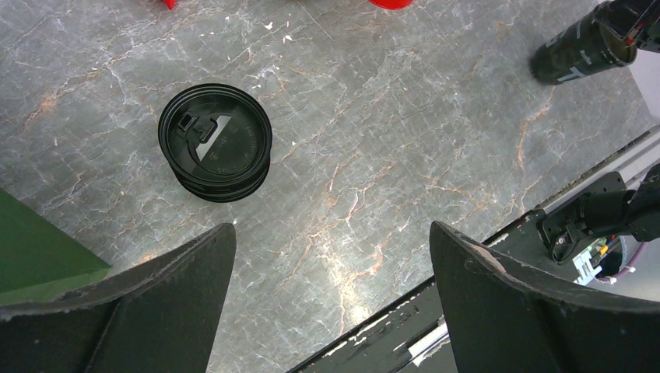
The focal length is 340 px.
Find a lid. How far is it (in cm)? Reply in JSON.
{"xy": [214, 124], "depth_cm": 29.6}
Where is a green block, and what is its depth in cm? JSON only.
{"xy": [49, 266], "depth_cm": 21.1}
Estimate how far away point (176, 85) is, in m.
0.346
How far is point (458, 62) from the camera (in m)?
0.473
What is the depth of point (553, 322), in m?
0.064
